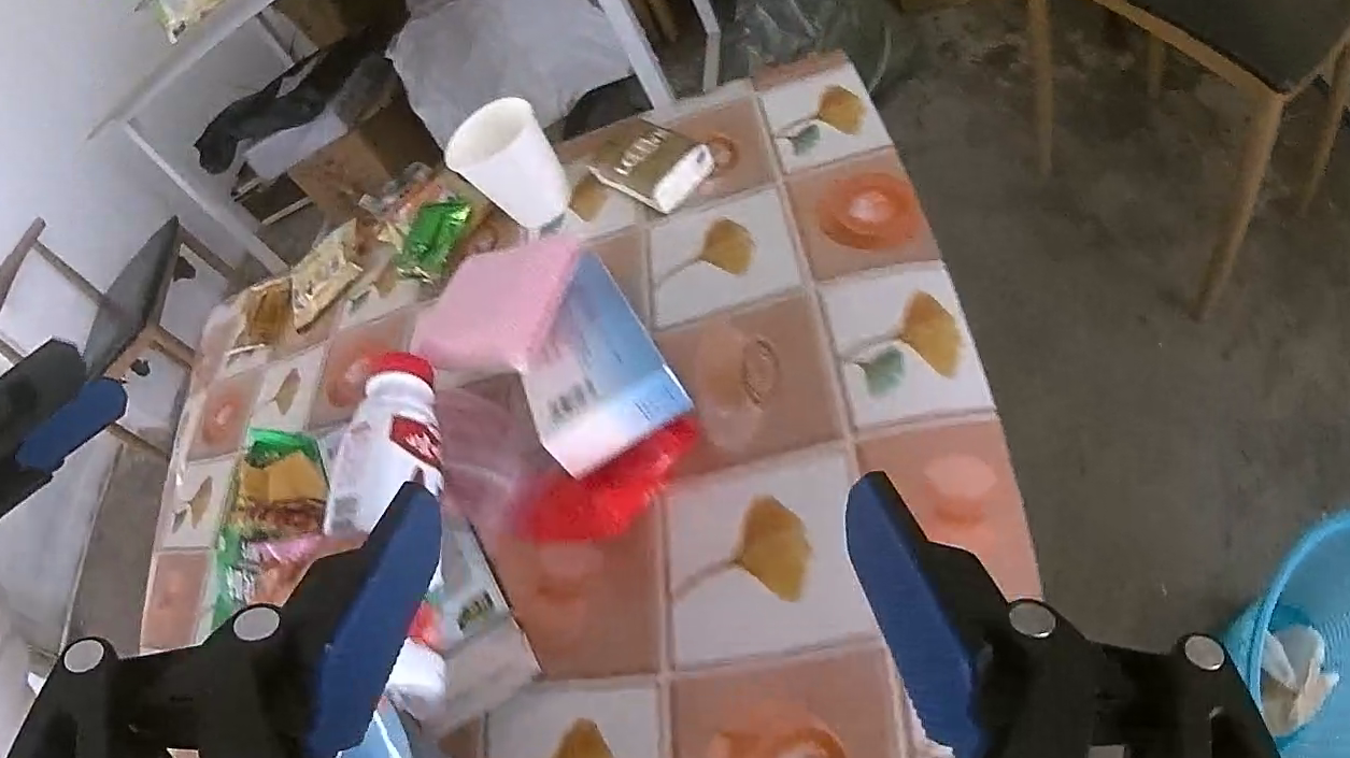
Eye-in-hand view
Q: Is the red cap at (400,365) closer to the left or right edge of the photo?
A: left
Q: If a waterline drawn on the image rose steadily from its bottom edge, which of the flat gold pack or the red cap at (400,365) would it reach first?
A: the red cap
Q: When the red cap at (400,365) and the flat gold pack are slid together sideways, which edge of the flat gold pack makes contact, right or left?
A: left
Q: Which has less clearance from the photo's top edge, the red cap at (400,365) or the white paper cup?
A: the white paper cup
